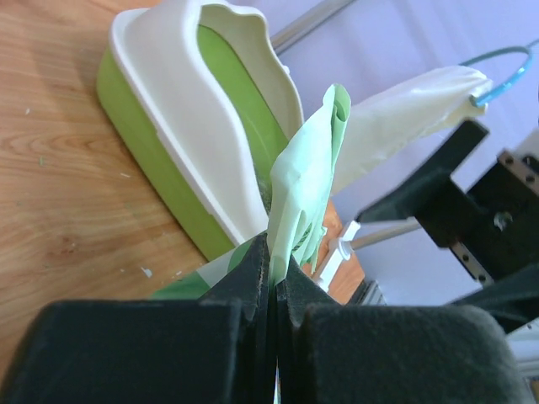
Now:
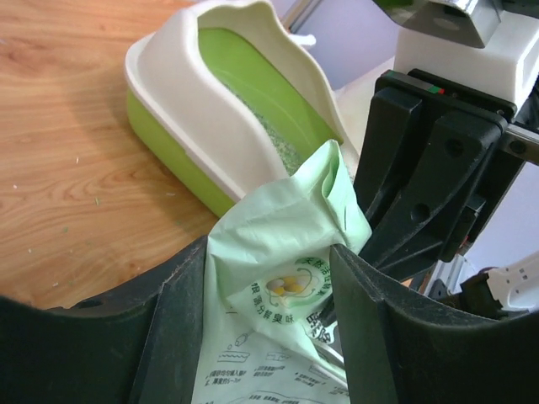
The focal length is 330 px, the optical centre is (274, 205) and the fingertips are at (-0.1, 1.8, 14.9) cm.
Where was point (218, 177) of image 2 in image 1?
[187, 168]
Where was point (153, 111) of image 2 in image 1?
[133, 83]
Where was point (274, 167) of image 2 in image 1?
[247, 172]
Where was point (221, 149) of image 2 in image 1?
[197, 141]
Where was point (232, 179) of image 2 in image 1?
[200, 175]
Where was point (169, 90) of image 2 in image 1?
[155, 67]
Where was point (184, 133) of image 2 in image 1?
[160, 114]
